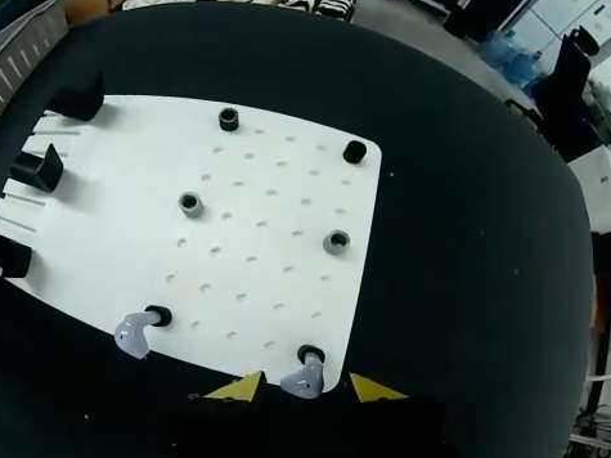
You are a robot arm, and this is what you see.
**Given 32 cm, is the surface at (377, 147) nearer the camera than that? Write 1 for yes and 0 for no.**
1

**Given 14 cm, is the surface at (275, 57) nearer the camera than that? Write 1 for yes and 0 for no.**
0

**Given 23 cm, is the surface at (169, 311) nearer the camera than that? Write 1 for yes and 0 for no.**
1

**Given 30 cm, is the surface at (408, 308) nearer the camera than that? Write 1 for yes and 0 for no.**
1

